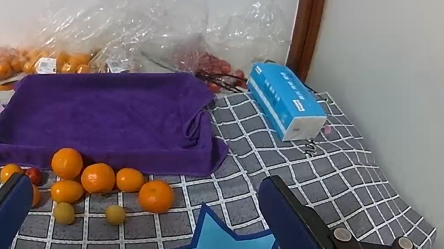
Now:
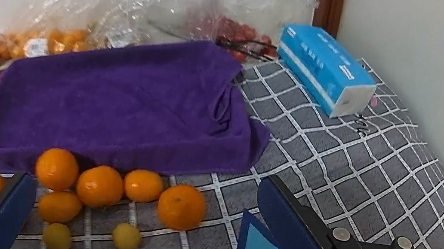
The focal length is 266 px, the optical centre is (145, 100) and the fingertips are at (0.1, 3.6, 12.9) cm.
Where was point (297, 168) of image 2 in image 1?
[247, 176]
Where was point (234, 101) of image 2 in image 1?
[202, 123]
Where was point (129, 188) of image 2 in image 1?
[119, 181]
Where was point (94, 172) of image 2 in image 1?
[95, 167]
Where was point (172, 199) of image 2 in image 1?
[149, 190]
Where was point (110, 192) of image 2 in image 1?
[106, 183]
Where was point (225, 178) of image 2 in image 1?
[190, 179]
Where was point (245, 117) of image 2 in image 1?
[209, 136]
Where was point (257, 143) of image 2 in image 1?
[218, 156]
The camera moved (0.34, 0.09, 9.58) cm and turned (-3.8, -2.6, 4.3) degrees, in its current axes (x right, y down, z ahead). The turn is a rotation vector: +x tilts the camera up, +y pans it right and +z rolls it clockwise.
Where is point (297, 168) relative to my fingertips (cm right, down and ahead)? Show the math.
Match in image 1: (247, 176)
Lens distortion: too large to triangulate
Depth by eye ≈ 23.3 cm
Right of the camera ≈ 15.4 cm
Down from the camera ≈ 6.9 cm
Offset = (right, down, depth) − fingertips = (15.4, 6.9, 23.3) − (0.1, 3.6, 12.9) = (15.3, 3.3, 10.4) cm
Is that point where the fingertips would close? no
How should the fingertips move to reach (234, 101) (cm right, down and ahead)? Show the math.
Match in image 1: (202, 123)
Lens distortion: too large to triangulate
Depth by eye ≈ 29.0 cm
Right of the camera ≈ 10.1 cm
Down from the camera ≈ 0.2 cm
Offset = (right, down, depth) − fingertips = (10.1, 0.2, 29.0) − (0.1, 3.6, 12.9) = (10.0, -3.4, 16.1) cm
Is that point where the fingertips would close? no
